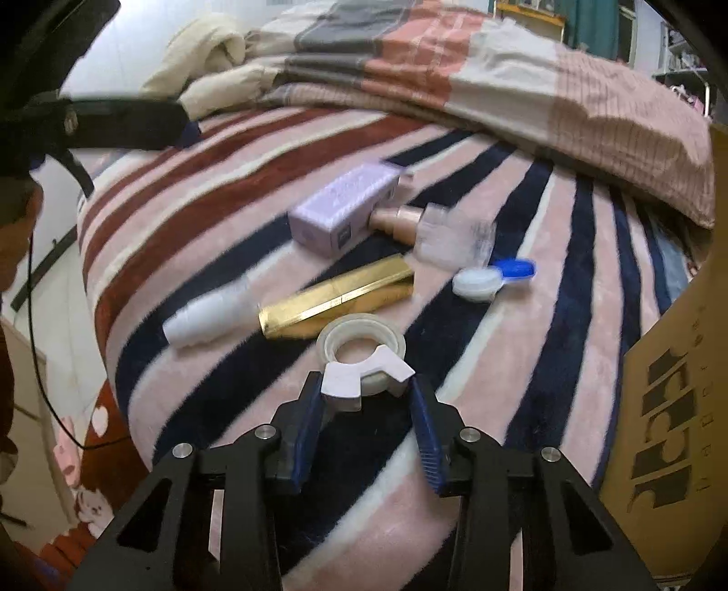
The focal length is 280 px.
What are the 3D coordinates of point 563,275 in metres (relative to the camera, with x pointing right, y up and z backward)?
(0.153, 0.027, -0.174)

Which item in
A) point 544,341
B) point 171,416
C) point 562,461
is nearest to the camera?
point 562,461

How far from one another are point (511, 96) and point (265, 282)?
1.359ft

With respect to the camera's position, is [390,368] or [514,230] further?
[514,230]

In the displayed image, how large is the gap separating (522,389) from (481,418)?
29 millimetres

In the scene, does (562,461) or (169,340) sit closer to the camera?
(562,461)

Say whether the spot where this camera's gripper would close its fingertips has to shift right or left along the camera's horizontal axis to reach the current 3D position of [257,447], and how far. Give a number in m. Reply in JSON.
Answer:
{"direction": "left", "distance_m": 0.031}

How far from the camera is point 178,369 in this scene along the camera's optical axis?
0.435 ft

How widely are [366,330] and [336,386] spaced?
0.039 meters

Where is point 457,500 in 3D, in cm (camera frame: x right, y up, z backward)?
(4.1, -8.2, -9.6)

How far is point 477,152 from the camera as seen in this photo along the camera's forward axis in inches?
12.15

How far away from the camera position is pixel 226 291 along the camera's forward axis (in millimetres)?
143

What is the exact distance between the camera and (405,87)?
1.144ft

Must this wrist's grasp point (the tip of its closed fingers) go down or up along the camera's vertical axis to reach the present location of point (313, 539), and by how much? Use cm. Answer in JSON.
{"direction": "down", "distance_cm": 5.9}

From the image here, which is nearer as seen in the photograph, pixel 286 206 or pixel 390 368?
pixel 390 368

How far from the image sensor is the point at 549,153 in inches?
12.27

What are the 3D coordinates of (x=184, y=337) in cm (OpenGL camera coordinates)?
(-9.9, -1.5, -13.2)

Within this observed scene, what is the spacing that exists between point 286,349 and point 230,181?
213 millimetres

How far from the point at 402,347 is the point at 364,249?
0.082 metres

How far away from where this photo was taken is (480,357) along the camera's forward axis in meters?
0.138

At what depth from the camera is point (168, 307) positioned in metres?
0.154

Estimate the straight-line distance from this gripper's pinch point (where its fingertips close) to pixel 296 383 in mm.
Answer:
34

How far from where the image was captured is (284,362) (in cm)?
13.8

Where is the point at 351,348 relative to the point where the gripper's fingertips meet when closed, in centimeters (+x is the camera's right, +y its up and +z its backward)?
(-0.7, 1.7, -1.4)

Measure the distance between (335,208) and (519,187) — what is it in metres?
0.222

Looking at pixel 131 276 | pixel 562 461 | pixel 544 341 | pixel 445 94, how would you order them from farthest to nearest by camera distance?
pixel 445 94 > pixel 131 276 > pixel 544 341 > pixel 562 461

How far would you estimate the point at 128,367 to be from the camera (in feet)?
0.434
